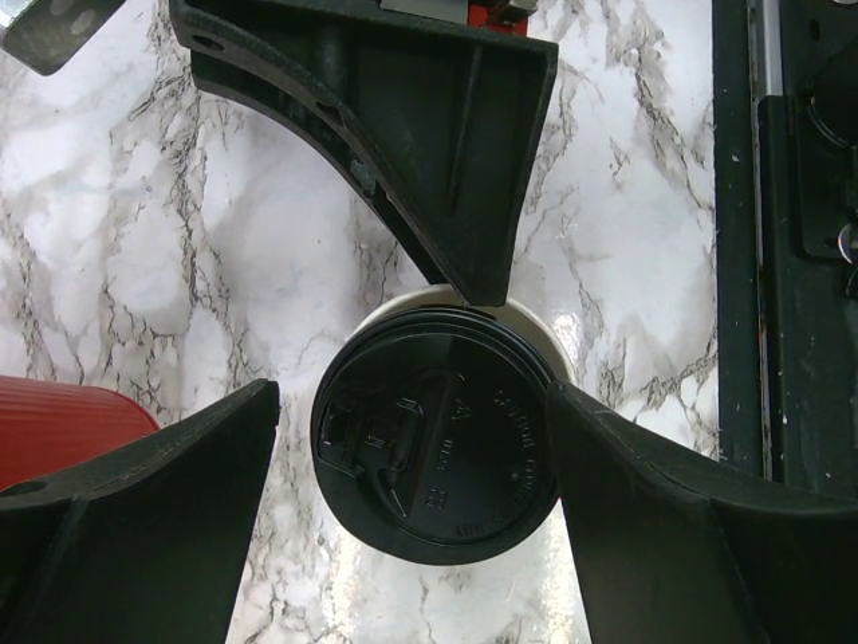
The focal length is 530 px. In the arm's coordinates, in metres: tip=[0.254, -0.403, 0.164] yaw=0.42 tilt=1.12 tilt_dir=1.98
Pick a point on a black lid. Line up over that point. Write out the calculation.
Black lid: at (431, 439)
Where the gripper would land: (411, 400)
Gap right in the picture ≈ 0.006 m
Gap up in the picture ≈ -0.011 m
Picture right, in the arm's axes = (cos(yaw), sin(yaw)) = (cos(0.42), sin(0.42)) = (0.913, 0.408)
Picture up, in the arm's axes = (-sin(yaw), cos(yaw)) = (-0.408, 0.913)
Move = gap right × picture right + gap up × picture up = 0.006 × (0.913, 0.408) + (-0.011) × (-0.408, 0.913) = (0.010, -0.008) m
Target = tip + move = (0.254, -0.403) + (0.010, -0.008) = (0.264, -0.411) m
Distance to move = √(0.010² + (-0.008)²) = 0.013 m
Already lined up (within 0.02 m)? 0.013 < 0.02, so yes
